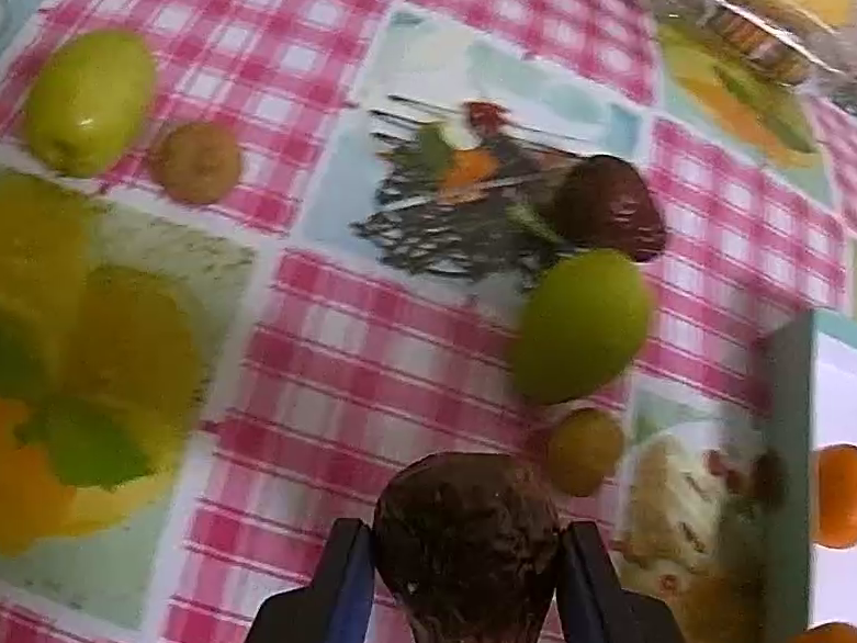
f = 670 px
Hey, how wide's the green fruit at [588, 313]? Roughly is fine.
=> About 4 cm
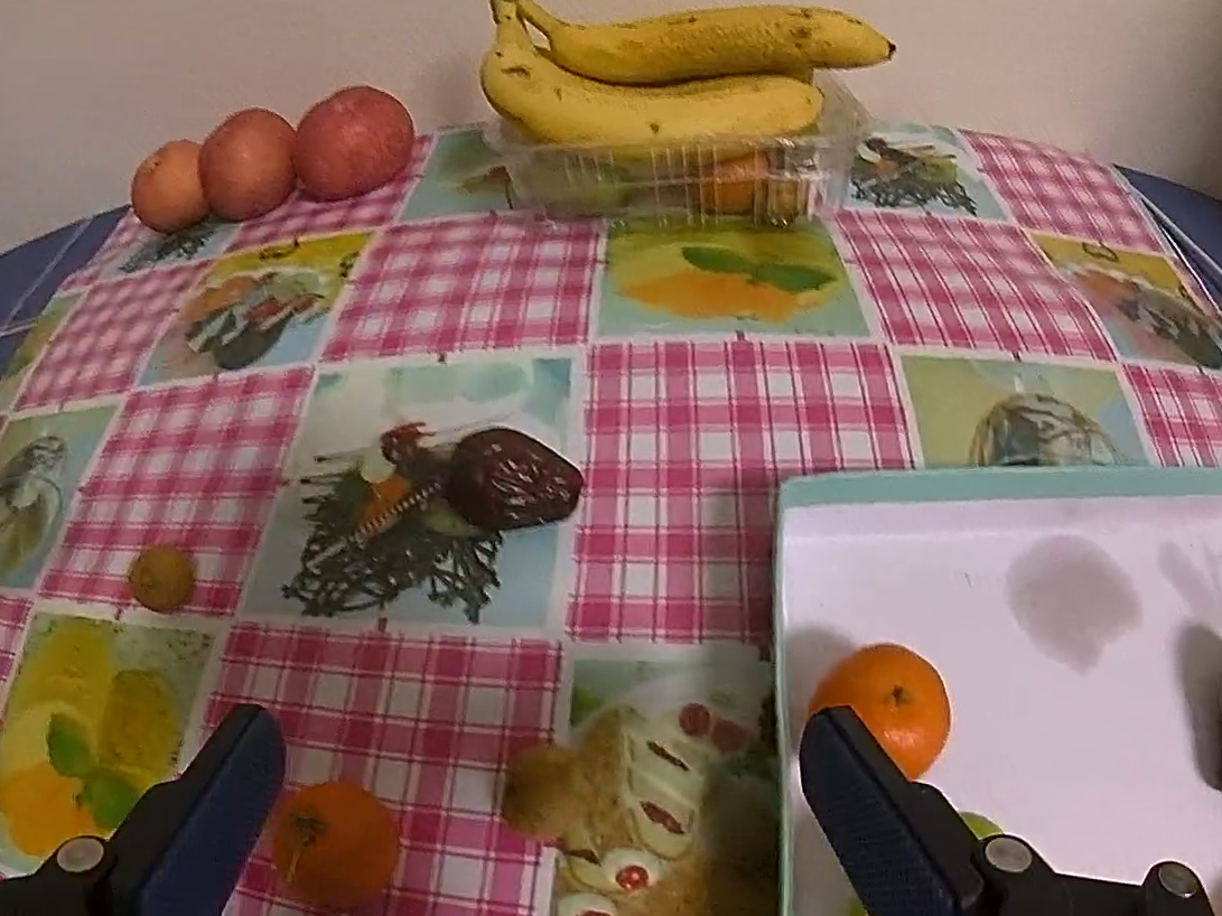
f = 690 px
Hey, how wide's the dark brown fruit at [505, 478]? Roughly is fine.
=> About 4 cm
